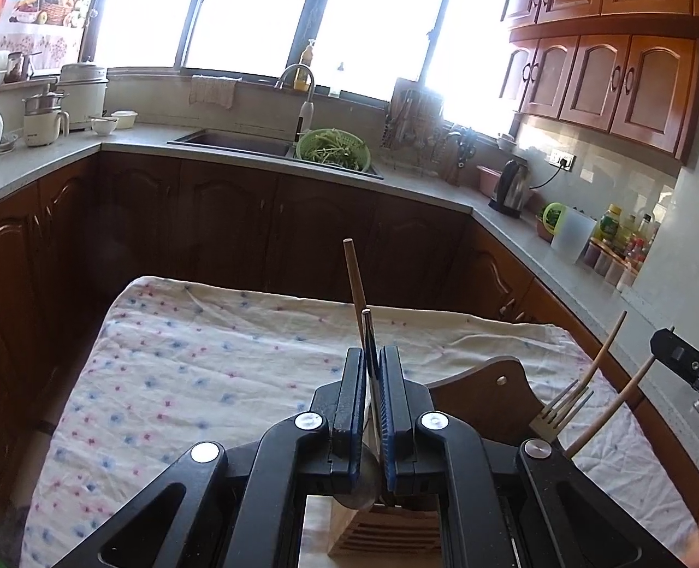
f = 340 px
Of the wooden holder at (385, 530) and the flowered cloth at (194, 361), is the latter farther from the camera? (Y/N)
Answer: Y
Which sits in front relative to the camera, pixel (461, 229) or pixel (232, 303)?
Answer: pixel (232, 303)
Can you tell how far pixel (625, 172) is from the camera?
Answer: 965mm
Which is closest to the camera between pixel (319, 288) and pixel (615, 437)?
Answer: pixel (615, 437)
